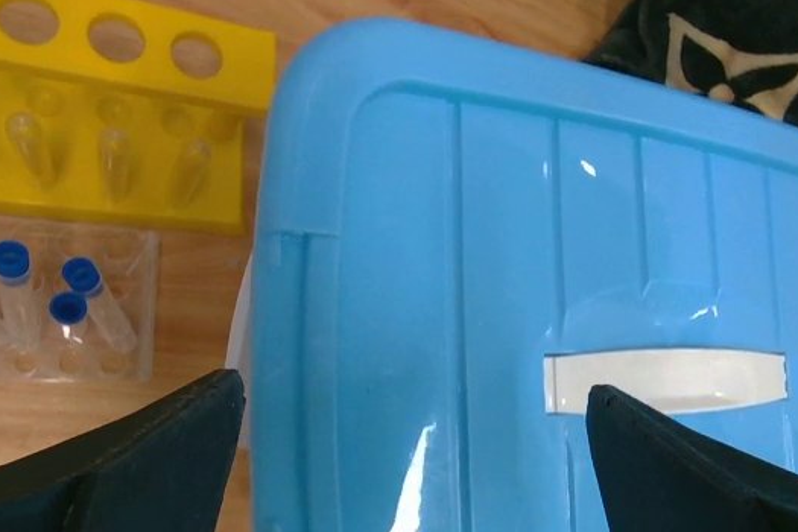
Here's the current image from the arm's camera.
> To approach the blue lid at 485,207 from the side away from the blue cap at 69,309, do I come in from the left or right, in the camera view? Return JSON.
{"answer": "right"}
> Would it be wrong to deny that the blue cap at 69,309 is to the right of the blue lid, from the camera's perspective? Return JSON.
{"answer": "no"}
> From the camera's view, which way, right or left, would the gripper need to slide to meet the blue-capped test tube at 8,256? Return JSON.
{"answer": "left"}
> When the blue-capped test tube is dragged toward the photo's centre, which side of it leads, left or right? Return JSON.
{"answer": "right"}
